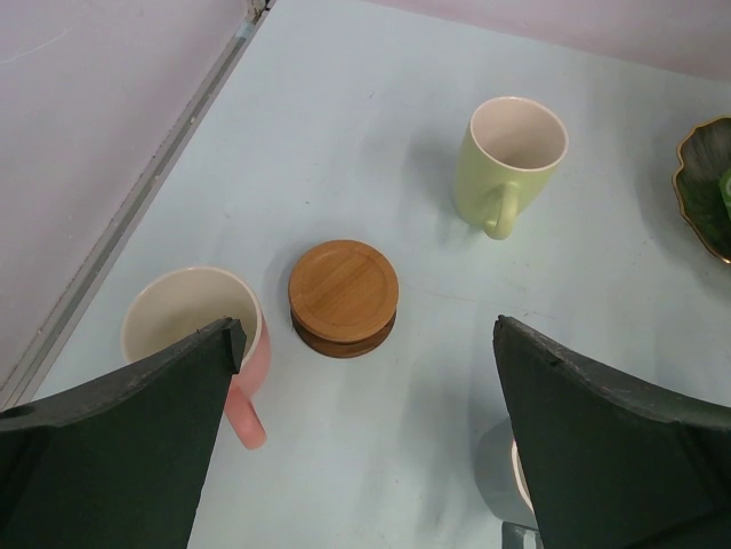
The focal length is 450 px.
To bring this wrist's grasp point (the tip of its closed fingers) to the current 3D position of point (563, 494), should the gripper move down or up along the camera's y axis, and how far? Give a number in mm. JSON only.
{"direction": "down", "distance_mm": 30}

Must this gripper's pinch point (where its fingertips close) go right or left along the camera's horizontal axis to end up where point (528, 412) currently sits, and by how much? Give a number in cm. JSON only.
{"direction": "right", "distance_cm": 4.4}

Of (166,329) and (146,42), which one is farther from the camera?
(146,42)

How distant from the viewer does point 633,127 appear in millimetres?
517

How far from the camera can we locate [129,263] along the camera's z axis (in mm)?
399

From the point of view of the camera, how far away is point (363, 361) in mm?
370

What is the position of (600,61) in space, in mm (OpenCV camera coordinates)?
(297, -279, 569)

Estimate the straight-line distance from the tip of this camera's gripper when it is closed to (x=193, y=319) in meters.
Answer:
0.211

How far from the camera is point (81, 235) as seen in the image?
0.432 metres

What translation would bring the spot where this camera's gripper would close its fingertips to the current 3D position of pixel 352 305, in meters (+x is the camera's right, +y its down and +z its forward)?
(-0.012, 0.005, 0.211)

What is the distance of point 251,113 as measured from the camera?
491 millimetres

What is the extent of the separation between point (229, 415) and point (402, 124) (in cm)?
36.4

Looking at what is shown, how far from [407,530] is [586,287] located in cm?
26.4

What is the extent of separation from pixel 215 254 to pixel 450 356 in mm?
229

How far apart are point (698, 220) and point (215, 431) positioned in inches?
18.29

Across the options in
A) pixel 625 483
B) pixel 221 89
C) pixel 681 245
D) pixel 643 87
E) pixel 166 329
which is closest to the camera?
pixel 625 483

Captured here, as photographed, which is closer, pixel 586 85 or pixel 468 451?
pixel 468 451

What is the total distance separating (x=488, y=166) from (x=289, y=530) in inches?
12.16

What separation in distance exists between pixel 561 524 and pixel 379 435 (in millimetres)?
256

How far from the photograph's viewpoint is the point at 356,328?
35.1 cm

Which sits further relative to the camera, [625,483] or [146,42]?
[146,42]

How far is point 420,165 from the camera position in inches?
18.52

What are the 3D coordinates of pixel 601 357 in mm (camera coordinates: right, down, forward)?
(201, 69, 384)

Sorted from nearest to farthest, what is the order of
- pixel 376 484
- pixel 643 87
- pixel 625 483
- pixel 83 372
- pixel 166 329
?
pixel 625 483, pixel 166 329, pixel 376 484, pixel 83 372, pixel 643 87

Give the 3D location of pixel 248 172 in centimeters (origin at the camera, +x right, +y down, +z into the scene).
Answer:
(-12.3, -10.8, 45.3)

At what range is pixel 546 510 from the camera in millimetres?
107

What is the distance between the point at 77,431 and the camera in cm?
7.0
